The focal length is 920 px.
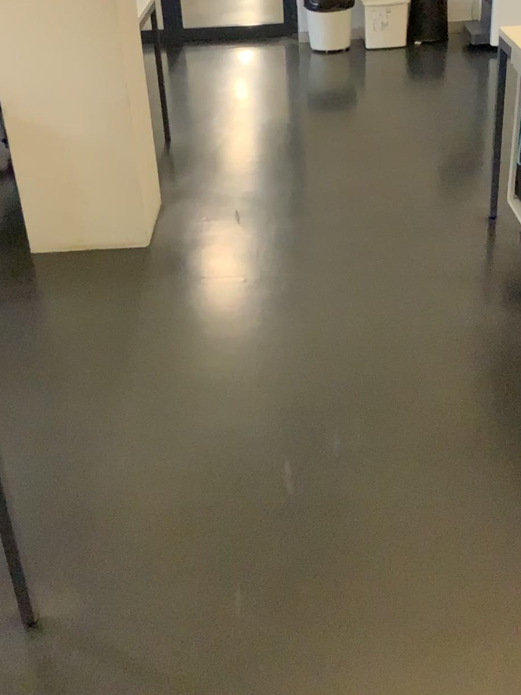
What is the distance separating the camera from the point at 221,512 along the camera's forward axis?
2.20 metres

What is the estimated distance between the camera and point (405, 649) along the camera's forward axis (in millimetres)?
1815

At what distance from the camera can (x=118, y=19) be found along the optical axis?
10.4ft

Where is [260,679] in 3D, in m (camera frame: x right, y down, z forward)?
(0.00, 0.63, 1.78)

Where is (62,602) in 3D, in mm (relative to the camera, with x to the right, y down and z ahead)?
(-418, 538, 1983)

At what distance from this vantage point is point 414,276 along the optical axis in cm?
320

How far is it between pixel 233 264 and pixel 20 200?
878 mm

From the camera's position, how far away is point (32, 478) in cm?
234

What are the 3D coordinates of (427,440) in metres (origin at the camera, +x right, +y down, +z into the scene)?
(0.43, 0.24, 2.39)

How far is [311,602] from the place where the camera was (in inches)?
76.4

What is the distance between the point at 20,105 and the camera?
10.8ft

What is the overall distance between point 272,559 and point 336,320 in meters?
1.09

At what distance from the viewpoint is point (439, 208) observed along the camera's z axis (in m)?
3.72

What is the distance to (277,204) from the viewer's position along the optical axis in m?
3.85

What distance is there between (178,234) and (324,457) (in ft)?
5.12

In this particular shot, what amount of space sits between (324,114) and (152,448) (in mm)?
2968

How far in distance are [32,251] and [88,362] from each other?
3.01ft

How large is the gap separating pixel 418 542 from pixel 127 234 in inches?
76.1
